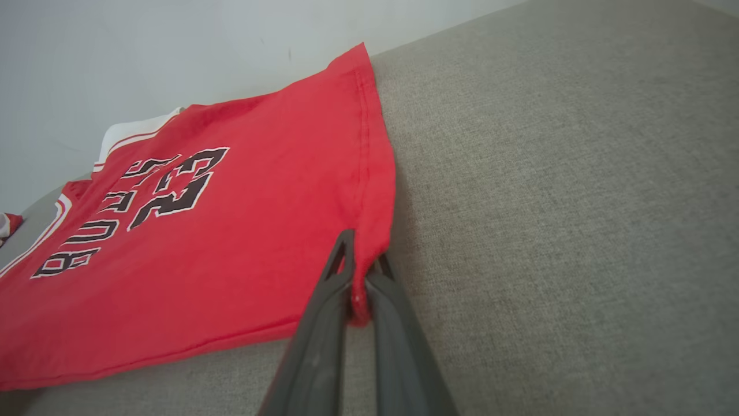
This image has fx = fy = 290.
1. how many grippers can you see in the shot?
just one
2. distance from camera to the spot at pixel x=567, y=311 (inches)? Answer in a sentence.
The camera sees the spot at pixel x=567, y=311 at a depth of 4.3 inches.
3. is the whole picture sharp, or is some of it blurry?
a bit soft, blurriest near the bottom
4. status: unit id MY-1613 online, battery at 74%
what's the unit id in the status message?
MY-1613
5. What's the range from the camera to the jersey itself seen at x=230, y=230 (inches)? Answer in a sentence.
In camera coordinates, the jersey itself seen at x=230, y=230 has a depth of 7.4 inches.
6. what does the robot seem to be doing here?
it's gripping the edge of a red jersey, maybe to fold or move it.
